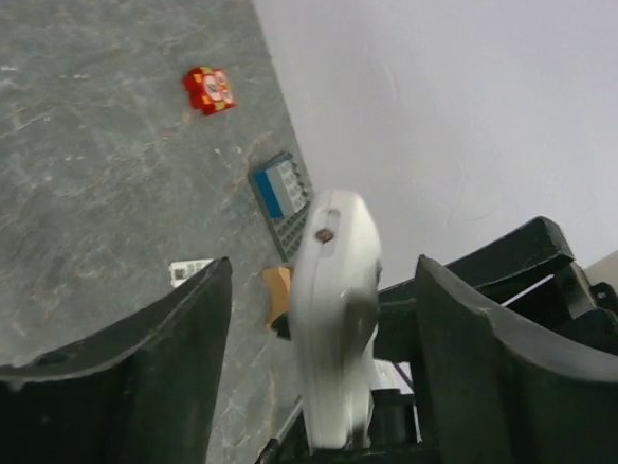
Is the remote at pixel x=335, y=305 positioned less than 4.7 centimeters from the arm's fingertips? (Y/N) Y
